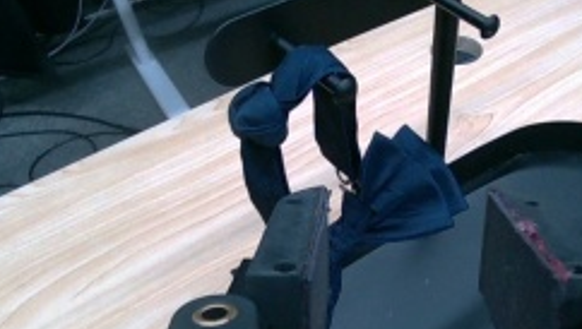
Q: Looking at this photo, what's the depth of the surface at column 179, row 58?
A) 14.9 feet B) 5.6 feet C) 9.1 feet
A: B
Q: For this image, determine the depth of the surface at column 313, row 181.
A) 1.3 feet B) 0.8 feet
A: A
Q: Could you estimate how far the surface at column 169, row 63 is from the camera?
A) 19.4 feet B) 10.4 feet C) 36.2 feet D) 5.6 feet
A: D
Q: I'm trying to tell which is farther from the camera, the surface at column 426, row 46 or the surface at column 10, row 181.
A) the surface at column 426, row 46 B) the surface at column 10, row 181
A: B
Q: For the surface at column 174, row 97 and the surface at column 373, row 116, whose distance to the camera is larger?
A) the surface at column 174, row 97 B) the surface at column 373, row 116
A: A
